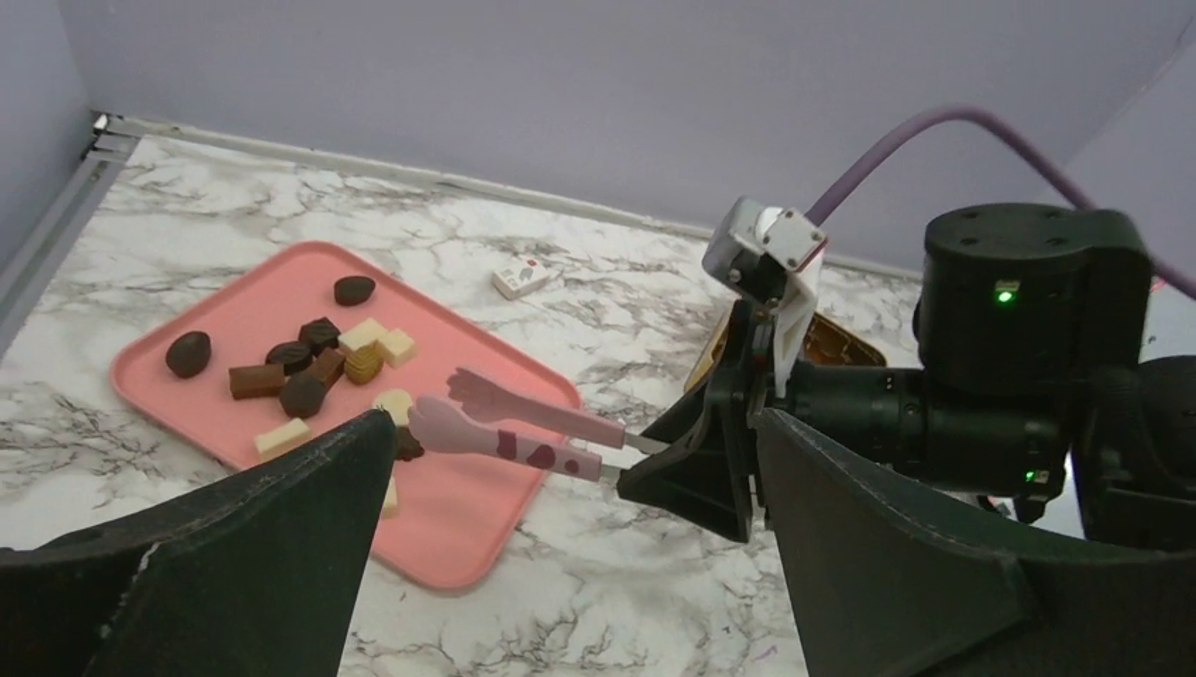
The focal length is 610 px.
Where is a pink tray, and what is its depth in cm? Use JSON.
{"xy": [467, 494], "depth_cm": 46.2}
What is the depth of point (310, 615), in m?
0.10
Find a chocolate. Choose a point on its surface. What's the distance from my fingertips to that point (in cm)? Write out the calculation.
Where the fingertips would meet: at (573, 423), depth ~ 14.9 cm
Chocolate: at (188, 353), depth ~ 43.9 cm
Forward = object depth - fingertip depth = 43.9 - 14.9 = 29.0 cm
Right of the fingertips ~ -29.4 cm
Down from the fingertips ~ -1.3 cm
Distance = sqrt(forward**2 + right**2 + down**2) = sqrt(29.0**2 + (-29.4)**2 + (-1.3)**2) = 41.3 cm
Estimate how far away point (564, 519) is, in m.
0.48
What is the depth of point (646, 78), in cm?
68.1
